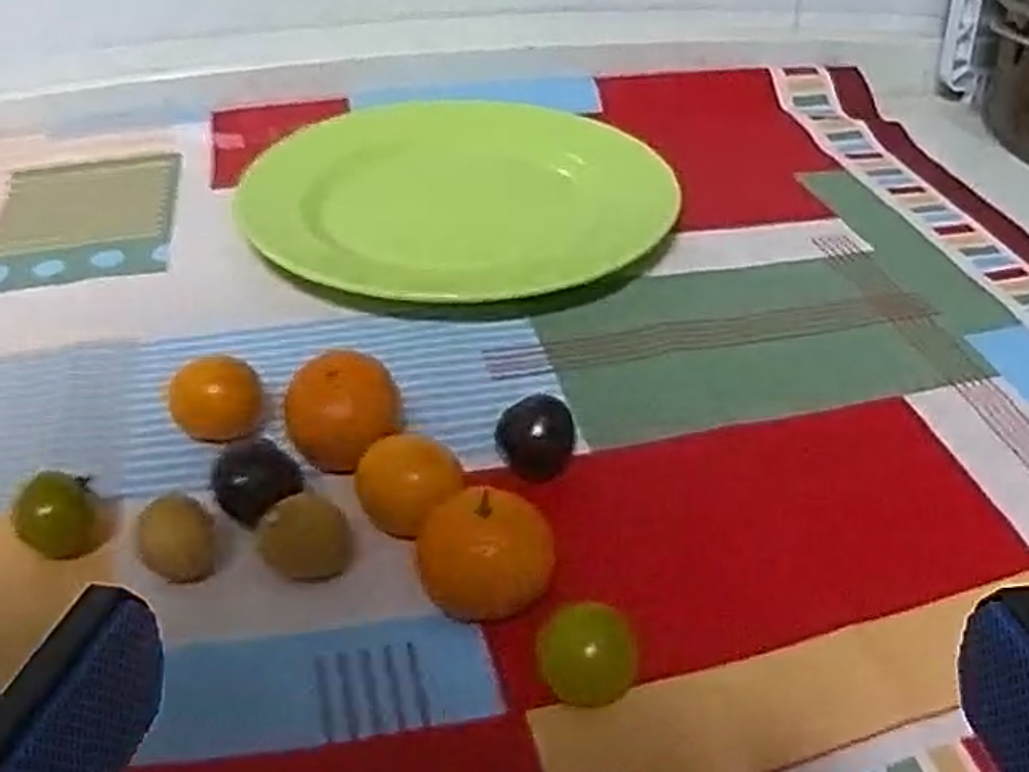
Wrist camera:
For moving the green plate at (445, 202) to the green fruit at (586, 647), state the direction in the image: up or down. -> down
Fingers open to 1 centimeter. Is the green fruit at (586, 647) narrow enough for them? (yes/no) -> no
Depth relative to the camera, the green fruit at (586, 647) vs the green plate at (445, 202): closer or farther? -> closer
